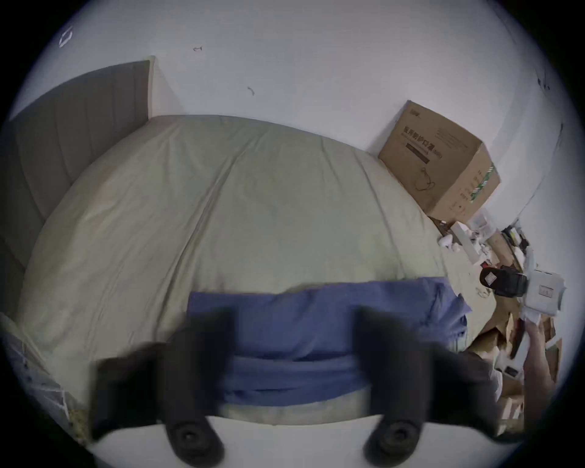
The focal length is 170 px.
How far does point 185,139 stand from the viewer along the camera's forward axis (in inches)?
19.92

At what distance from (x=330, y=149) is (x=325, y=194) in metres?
0.449

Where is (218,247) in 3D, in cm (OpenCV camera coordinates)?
(-13.1, 2.3, 28.4)

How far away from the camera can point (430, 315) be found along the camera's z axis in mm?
277

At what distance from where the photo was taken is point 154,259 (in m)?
0.226

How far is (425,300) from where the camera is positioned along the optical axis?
29.7 centimetres

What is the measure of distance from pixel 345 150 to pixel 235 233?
0.846 metres

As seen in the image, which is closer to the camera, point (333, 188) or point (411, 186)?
point (333, 188)

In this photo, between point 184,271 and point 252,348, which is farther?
point 184,271

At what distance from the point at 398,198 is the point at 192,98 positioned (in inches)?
46.96

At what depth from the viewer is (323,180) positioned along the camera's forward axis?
0.550m

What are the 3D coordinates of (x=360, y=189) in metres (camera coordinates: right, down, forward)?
(0.250, -0.168, 0.597)

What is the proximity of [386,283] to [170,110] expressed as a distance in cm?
127.3

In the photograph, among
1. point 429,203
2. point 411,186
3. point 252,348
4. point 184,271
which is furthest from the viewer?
point 411,186

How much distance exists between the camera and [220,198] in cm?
36.0

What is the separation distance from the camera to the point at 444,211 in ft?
2.294

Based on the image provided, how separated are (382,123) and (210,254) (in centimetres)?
123.5

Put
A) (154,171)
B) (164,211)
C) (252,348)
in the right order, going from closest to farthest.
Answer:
(252,348) < (164,211) < (154,171)

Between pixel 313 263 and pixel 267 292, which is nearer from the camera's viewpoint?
pixel 267 292

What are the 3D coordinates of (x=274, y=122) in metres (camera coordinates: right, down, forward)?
(-0.109, -0.649, 0.868)

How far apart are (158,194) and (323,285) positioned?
40.5 cm

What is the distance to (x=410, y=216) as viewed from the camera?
0.613 metres

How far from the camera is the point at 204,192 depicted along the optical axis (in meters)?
0.358
